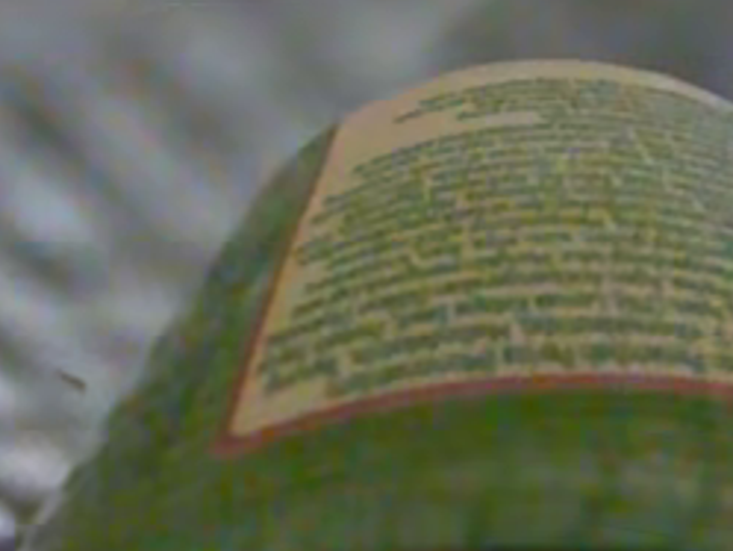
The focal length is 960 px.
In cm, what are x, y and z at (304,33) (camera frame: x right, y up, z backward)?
(-1.2, 5.0, -20.2)

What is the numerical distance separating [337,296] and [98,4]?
0.514ft

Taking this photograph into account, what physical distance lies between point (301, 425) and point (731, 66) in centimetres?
14.4

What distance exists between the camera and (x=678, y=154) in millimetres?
89

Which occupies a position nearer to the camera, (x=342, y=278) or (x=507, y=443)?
(x=507, y=443)

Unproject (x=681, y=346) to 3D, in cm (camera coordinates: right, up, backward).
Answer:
(2.2, -0.5, -6.5)

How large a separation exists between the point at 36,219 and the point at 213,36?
6.1 cm

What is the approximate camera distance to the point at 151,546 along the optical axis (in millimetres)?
66

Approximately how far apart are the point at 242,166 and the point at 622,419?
0.543 feet

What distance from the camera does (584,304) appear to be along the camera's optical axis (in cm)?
6.9

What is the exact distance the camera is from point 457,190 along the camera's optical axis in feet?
0.280

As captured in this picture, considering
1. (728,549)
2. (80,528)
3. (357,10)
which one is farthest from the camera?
(357,10)

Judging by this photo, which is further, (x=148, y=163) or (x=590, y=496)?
(x=148, y=163)

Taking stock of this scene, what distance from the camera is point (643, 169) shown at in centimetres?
8.5

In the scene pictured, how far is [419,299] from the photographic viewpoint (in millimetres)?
74

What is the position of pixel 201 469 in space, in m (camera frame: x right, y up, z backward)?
(-0.011, -0.013, -0.069)

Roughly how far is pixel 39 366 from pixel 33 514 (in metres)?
0.040

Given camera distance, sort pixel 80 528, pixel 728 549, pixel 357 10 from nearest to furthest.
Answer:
1. pixel 728 549
2. pixel 80 528
3. pixel 357 10

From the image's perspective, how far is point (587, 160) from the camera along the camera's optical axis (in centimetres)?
8.6

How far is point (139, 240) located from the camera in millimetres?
229

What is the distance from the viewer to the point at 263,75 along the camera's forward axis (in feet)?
0.683

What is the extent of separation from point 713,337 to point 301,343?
0.101ft
